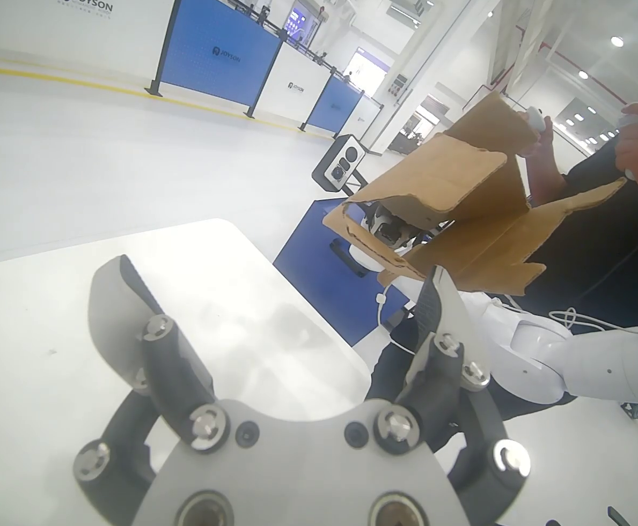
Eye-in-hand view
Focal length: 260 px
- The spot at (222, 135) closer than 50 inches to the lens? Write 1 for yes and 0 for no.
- 0
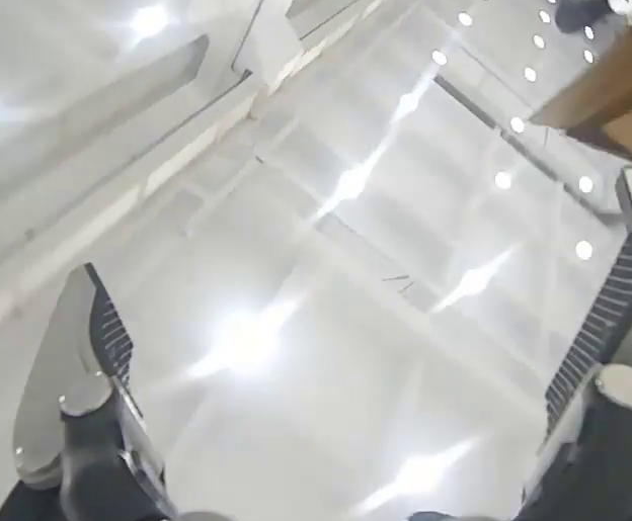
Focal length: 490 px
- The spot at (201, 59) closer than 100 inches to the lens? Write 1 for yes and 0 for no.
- 0
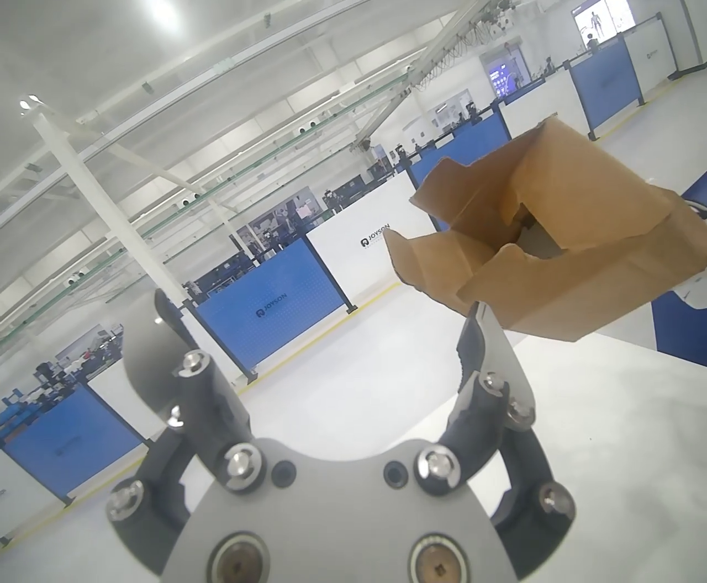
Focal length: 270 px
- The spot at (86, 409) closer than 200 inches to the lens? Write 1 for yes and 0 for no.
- 1
